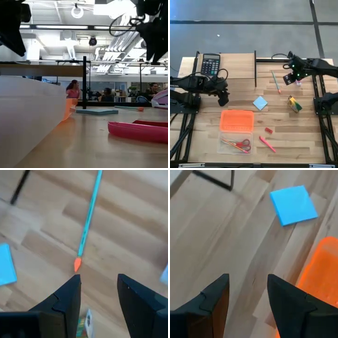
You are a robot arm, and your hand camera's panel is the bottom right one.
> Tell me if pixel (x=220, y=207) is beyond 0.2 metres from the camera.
yes
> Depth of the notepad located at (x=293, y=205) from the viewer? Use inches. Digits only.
12.3
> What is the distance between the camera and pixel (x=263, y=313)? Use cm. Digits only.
24.9
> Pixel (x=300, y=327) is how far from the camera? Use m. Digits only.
0.066
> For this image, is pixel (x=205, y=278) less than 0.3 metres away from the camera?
yes
